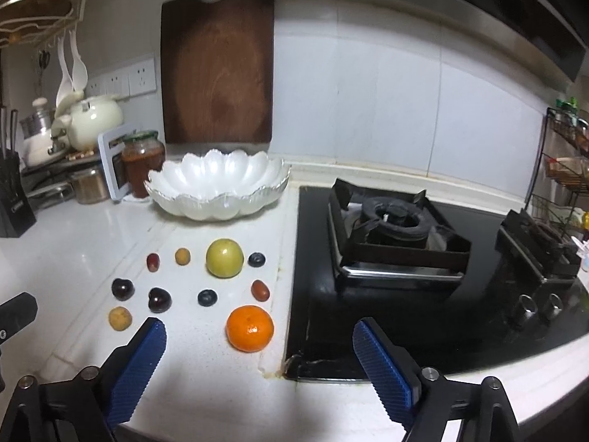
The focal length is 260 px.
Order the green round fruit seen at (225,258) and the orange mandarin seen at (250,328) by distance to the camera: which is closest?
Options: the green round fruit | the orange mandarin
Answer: the orange mandarin
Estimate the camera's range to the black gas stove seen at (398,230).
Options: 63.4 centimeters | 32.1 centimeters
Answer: 32.1 centimeters
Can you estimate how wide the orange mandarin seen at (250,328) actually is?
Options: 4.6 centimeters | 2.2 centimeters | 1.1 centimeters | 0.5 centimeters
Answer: 4.6 centimeters
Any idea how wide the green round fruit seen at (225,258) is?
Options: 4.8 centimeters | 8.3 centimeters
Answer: 4.8 centimeters
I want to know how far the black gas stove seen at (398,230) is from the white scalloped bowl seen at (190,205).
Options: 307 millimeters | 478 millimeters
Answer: 307 millimeters
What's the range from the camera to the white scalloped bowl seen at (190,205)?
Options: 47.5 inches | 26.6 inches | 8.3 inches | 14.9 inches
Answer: 14.9 inches
